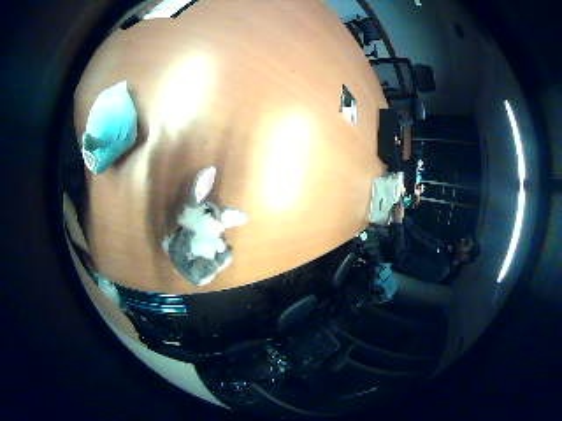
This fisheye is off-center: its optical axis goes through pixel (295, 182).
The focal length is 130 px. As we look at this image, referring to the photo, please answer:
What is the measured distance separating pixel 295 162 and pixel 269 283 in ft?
5.401

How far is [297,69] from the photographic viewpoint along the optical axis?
1.042 ft

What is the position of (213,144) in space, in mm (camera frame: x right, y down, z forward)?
(-157, -66, 220)

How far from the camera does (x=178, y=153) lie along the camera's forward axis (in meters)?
0.179

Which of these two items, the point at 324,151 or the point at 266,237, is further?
the point at 324,151

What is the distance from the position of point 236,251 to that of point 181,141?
269mm

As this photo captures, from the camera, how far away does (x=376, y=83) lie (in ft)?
2.785

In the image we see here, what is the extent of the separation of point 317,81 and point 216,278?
0.652m

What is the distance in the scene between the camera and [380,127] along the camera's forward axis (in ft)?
2.831

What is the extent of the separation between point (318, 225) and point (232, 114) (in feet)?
1.499

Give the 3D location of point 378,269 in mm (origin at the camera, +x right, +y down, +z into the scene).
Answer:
(1121, 1225, 1350)

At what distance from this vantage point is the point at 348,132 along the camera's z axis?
554 millimetres

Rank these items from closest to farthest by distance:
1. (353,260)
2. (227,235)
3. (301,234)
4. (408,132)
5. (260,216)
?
(227,235) < (260,216) < (301,234) < (353,260) < (408,132)

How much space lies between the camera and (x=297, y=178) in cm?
38.0

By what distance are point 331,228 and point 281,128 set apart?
1.547 feet

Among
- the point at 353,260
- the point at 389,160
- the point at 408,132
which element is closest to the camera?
the point at 389,160

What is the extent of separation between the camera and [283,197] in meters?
0.354

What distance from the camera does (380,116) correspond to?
86.3cm

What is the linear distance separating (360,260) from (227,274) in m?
2.208

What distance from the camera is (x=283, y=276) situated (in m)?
1.445

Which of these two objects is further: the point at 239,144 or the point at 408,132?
the point at 408,132

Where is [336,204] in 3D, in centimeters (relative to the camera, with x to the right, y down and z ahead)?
(17.9, 11.2, 55.9)
